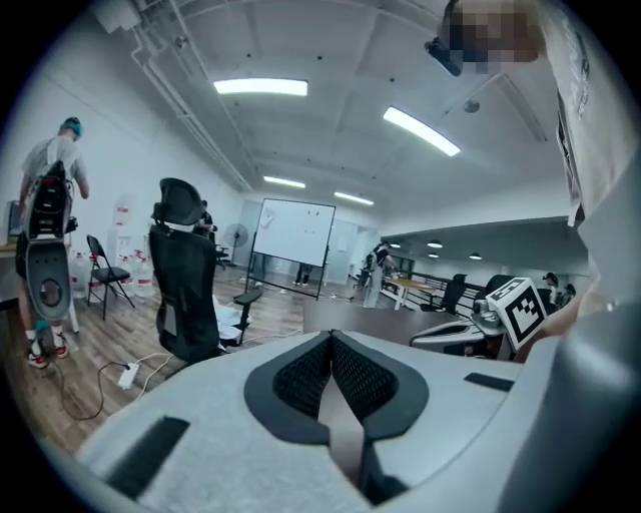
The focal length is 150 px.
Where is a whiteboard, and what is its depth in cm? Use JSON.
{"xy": [292, 230], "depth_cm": 219.1}
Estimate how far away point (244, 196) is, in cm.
492.9
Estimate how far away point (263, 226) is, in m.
2.27
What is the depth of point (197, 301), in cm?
56.3
